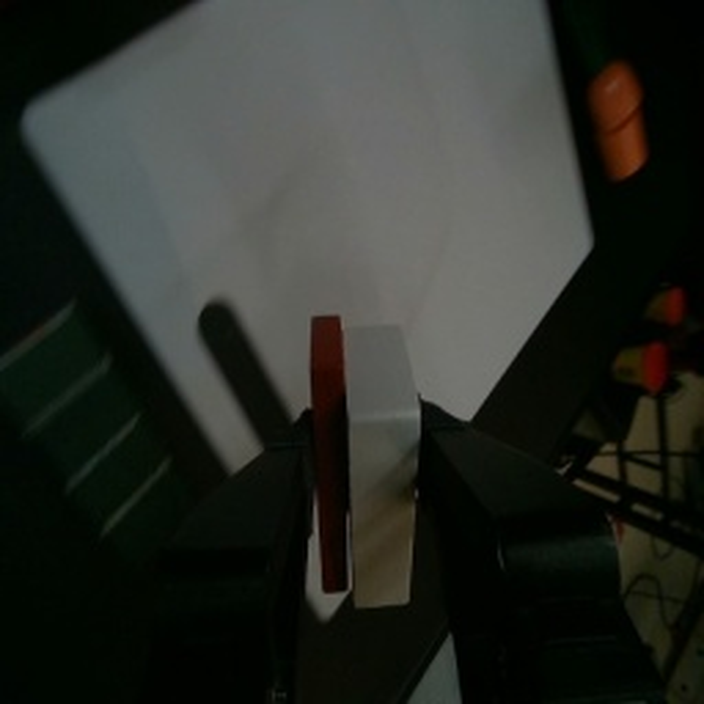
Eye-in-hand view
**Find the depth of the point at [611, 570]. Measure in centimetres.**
7.2 cm

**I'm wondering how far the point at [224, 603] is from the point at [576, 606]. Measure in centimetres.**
5.8 cm

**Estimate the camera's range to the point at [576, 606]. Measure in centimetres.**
7.2 cm

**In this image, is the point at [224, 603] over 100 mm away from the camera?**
no

